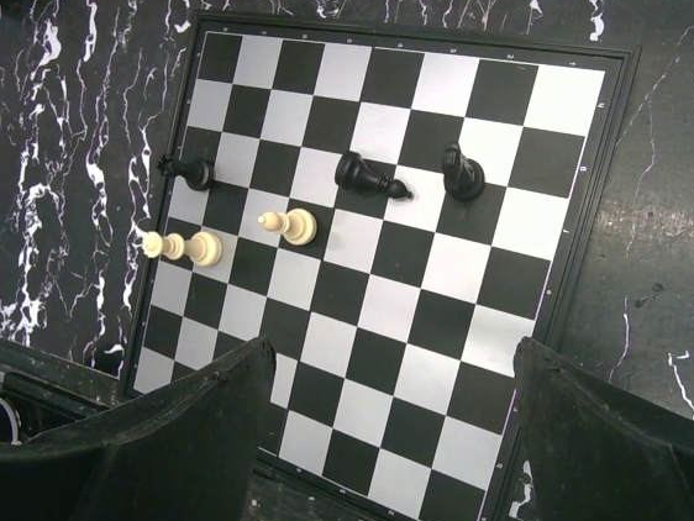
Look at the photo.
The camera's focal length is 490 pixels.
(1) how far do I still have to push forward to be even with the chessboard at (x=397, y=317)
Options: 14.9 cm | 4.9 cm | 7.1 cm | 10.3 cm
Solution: 10.3 cm
